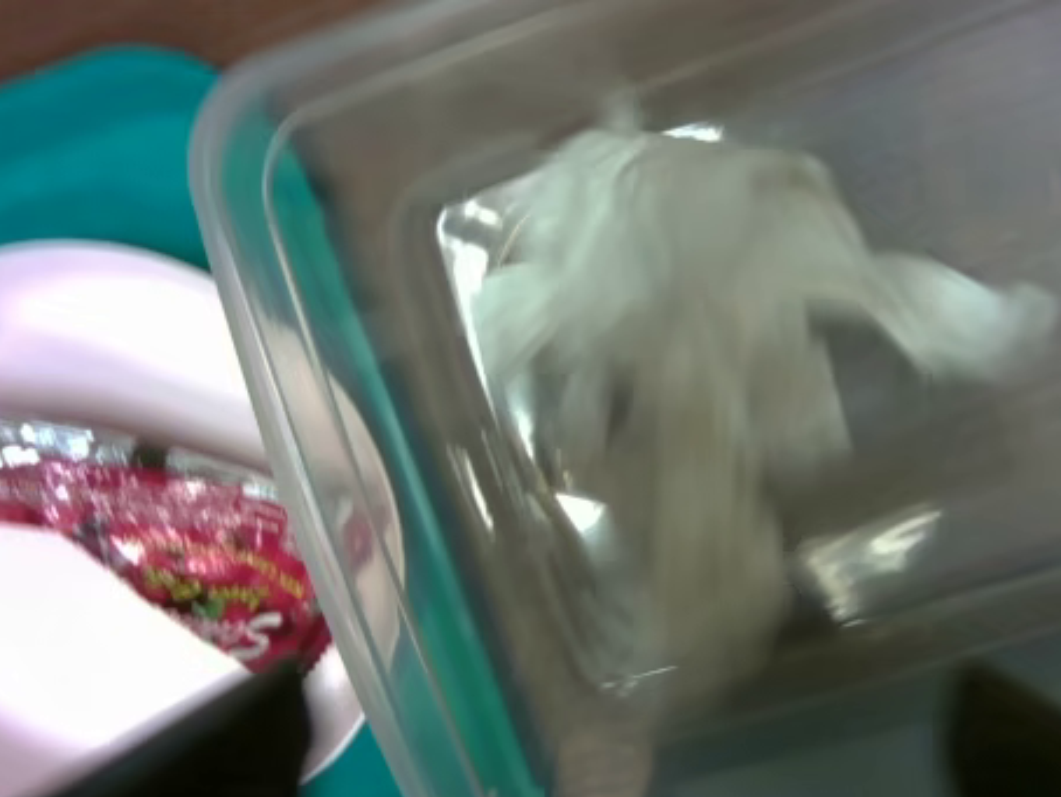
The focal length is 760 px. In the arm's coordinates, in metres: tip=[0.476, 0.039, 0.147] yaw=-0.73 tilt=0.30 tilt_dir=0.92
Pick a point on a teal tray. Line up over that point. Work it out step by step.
Teal tray: pixel (50, 160)
Spot straight below the gripper: (640, 469)
Error right in the picture ≈ -0.182 m
Error up in the picture ≈ 0.094 m
Picture right, in the arm's axes = (cos(yaw), sin(yaw)) = (cos(-0.73), sin(-0.73)) = (0.745, -0.667)
Picture up, in the arm's axes = (-sin(yaw), cos(yaw)) = (0.667, 0.745)
Move = error right × picture right + error up × picture up = -0.182 × (0.745, -0.667) + 0.094 × (0.667, 0.745) = (-0.073, 0.191) m
Goal = tip + move = (0.476, 0.039) + (-0.073, 0.191) = (0.403, 0.230) m
Distance to move = √((-0.073)² + 0.191²) = 0.204 m
Lined up before moving (within 0.02 m)? 0.204 ≥ 0.02, so no
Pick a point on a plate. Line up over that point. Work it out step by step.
Plate: pixel (59, 330)
Spot straight below the gripper: (640, 469)
Error right in the picture ≈ -0.175 m
Error up in the picture ≈ 0.043 m
Picture right, in the arm's axes = (cos(yaw), sin(yaw)) = (cos(-0.73), sin(-0.73)) = (0.745, -0.667)
Picture up, in the arm's axes = (-sin(yaw), cos(yaw)) = (0.667, 0.745)
Move = error right × picture right + error up × picture up = -0.175 × (0.745, -0.667) + 0.043 × (0.667, 0.745) = (-0.102, 0.149) m
Goal = tip + move = (0.476, 0.039) + (-0.102, 0.149) = (0.374, 0.188) m
Distance to move = √((-0.102)² + 0.149²) = 0.181 m
Lined up before moving (within 0.02 m)? 0.181 ≥ 0.02, so no
